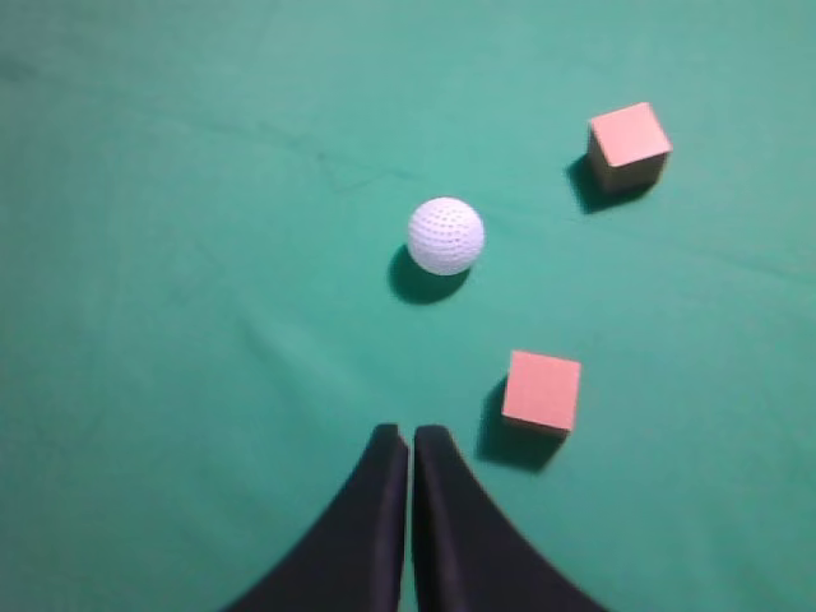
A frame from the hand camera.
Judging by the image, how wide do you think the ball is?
Close to 3.9cm.
